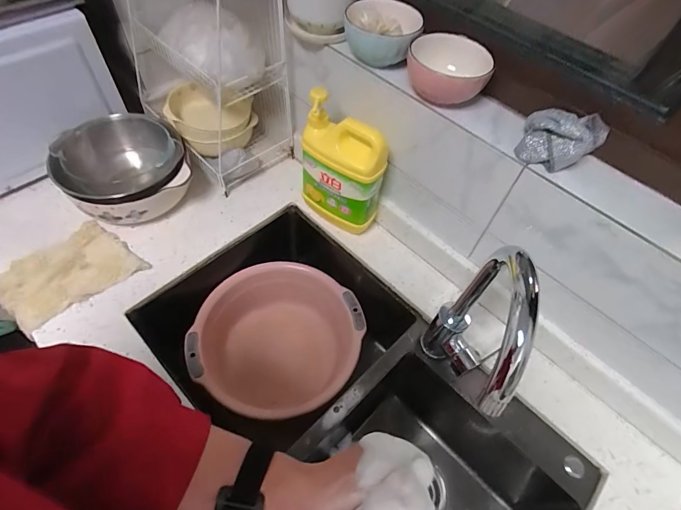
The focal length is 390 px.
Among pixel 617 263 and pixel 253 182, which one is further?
pixel 253 182

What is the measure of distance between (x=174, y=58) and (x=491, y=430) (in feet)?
2.94

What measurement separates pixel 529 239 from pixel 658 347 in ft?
0.68

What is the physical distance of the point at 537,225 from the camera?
0.54 metres

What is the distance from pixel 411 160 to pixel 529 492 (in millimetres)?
623

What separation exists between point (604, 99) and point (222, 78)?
0.55 meters

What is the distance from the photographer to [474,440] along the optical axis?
2.443ft

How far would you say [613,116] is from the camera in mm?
481

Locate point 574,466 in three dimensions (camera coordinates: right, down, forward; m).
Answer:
(0.345, 0.311, 0.575)

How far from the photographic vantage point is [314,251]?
955 mm

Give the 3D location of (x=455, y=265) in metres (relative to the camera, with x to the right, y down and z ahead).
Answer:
(0.203, 0.018, 0.687)

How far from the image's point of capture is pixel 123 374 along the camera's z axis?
12.13 inches

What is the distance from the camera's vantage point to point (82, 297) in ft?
2.12

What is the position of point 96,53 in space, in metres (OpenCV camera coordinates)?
(-0.455, -0.376, 0.728)

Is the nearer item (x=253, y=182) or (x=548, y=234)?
(x=548, y=234)

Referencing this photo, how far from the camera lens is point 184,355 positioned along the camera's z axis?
0.70 metres

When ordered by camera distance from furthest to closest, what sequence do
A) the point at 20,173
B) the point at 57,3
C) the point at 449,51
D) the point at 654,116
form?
1. the point at 20,173
2. the point at 57,3
3. the point at 449,51
4. the point at 654,116

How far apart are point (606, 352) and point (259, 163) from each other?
2.295ft

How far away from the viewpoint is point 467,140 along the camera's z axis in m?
0.54

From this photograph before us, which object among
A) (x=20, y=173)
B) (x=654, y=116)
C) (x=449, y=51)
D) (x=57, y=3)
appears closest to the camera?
(x=654, y=116)

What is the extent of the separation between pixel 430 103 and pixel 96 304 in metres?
0.62

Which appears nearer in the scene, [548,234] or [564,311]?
[548,234]

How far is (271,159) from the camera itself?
33.17 inches
